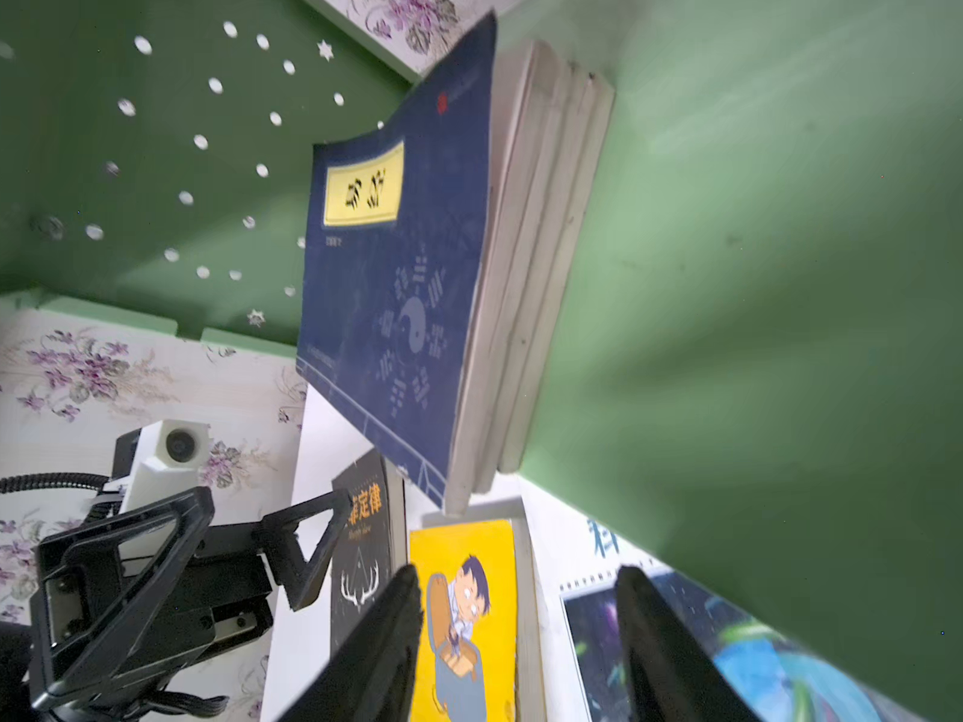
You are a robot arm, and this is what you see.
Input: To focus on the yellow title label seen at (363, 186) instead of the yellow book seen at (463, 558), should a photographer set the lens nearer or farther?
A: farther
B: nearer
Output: B
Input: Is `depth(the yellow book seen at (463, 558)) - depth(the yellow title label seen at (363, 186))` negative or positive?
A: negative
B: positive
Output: B
